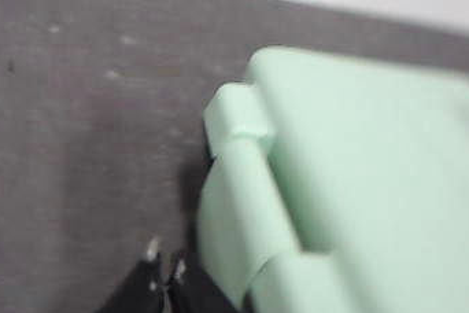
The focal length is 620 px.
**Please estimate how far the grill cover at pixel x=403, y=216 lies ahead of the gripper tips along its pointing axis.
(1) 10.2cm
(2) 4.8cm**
(1)

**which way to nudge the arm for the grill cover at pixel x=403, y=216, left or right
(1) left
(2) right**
(2)

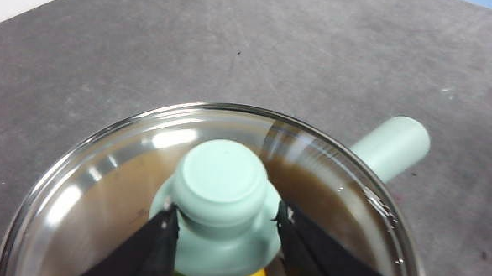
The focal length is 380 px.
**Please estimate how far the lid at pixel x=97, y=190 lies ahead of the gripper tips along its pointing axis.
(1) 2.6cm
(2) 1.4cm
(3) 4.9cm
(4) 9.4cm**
(3)

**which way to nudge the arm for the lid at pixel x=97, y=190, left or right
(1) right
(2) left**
(2)

